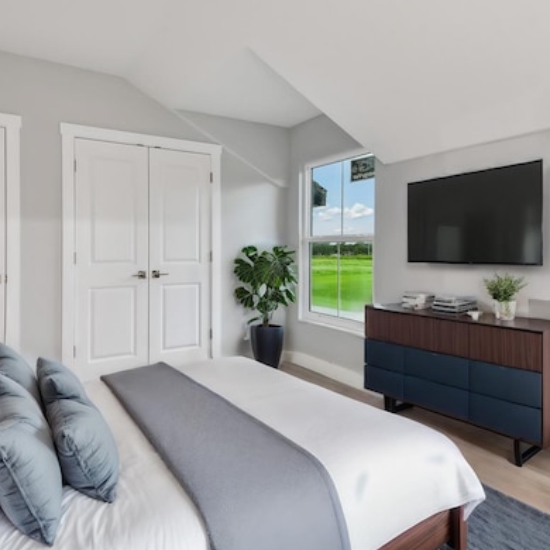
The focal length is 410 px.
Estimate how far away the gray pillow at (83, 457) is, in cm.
124.2
